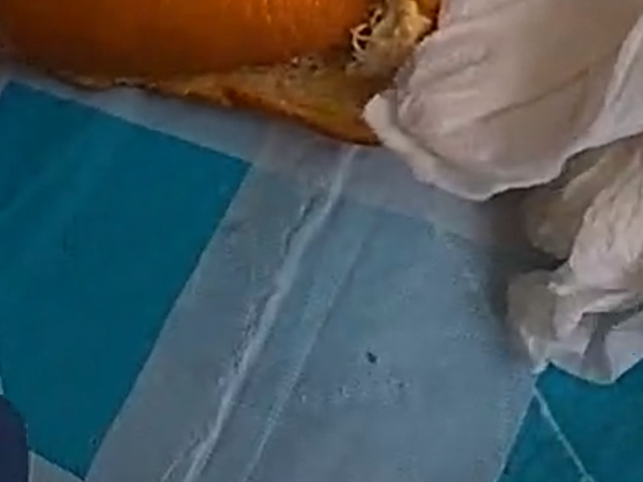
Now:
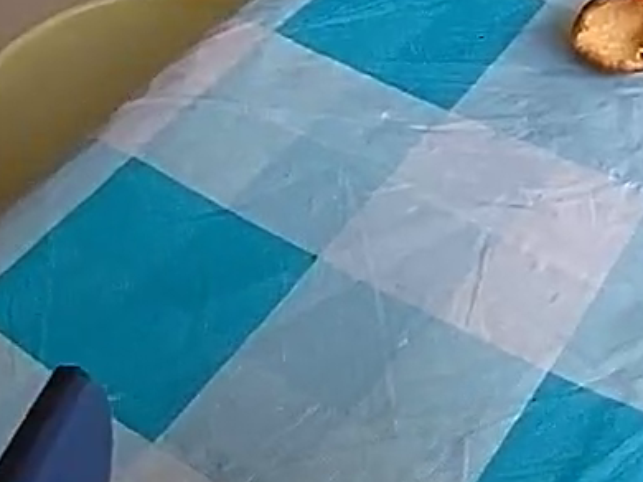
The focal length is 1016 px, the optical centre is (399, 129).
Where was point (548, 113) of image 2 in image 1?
out of view
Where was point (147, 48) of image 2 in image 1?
out of view
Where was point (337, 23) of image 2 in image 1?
out of view
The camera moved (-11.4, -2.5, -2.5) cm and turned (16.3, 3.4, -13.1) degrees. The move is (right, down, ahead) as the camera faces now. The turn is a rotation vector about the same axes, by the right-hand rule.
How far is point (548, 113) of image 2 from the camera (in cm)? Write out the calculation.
In image 1: out of view, so can't triangulate
Estimated depth ≈ 25.2 cm
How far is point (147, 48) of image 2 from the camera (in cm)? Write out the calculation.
In image 1: out of view, so can't triangulate
Estimated depth ≈ 60.2 cm
